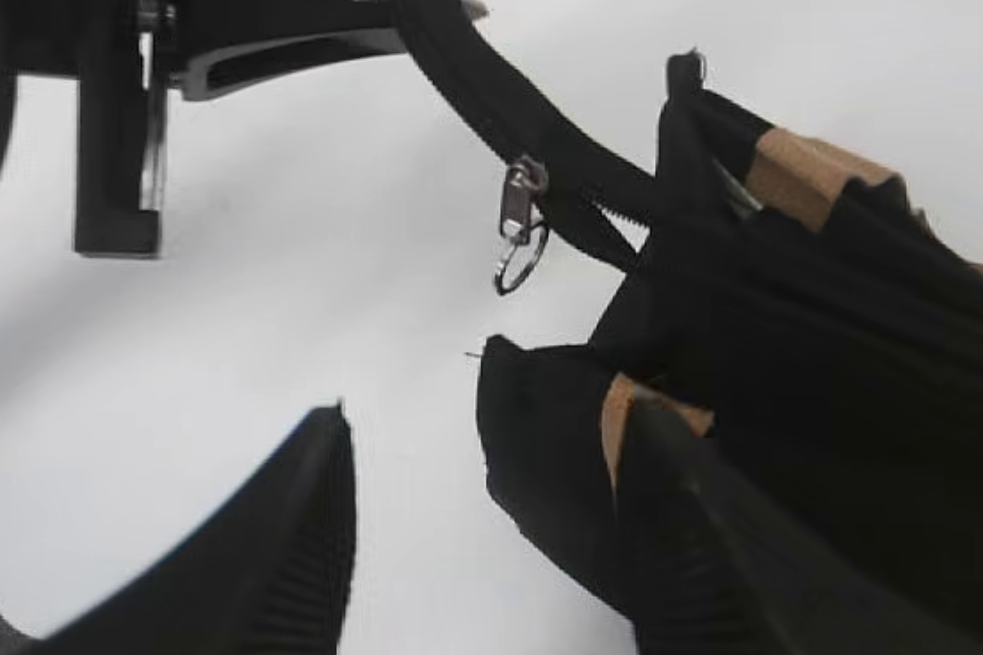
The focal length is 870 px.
**Question:** how far left or right do the fingers have to go to be in line with the bag @ (848,360)
Measure in m. A rough figure will do.
**Answer:** Right: 0.09 m.

**Question:** How far is the bag @ (848,360) in front of your fingers, counting only the gripper's forward direction? Measure in m. A rough figure will do.
**Answer:** 0.08 m.

